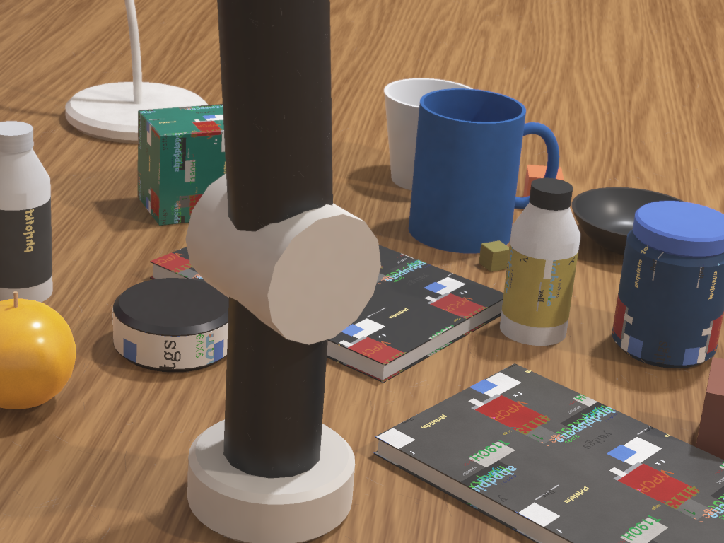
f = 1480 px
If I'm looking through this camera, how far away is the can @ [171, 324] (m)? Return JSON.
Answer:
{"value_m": 1.004}
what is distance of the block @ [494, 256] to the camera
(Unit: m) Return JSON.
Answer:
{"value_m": 1.195}
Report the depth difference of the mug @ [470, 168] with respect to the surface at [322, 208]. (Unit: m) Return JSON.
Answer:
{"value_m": 0.418}
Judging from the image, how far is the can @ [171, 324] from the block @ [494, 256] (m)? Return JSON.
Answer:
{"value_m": 0.308}
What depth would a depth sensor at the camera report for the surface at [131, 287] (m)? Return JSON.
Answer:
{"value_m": 1.051}
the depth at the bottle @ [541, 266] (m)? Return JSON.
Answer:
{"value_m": 1.062}
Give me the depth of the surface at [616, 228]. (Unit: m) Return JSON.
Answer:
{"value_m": 1.292}
